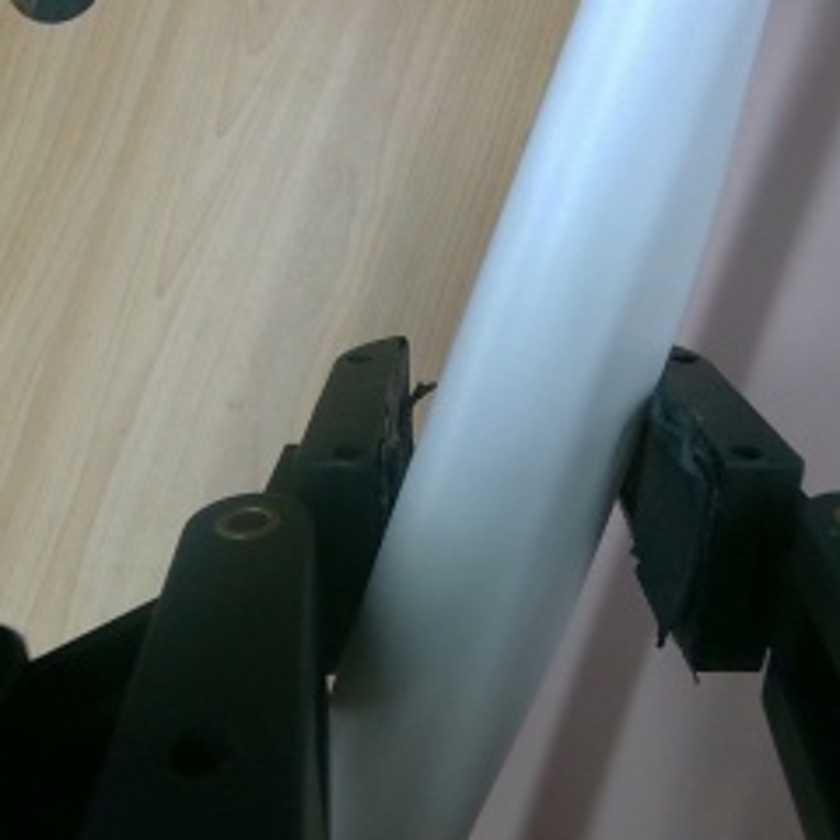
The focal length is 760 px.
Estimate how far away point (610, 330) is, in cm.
8.7
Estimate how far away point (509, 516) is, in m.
0.085
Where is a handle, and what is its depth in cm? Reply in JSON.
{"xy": [547, 404], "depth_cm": 8.5}
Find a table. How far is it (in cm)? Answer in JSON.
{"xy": [75, 264], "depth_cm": 33.7}
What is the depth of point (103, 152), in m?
0.337
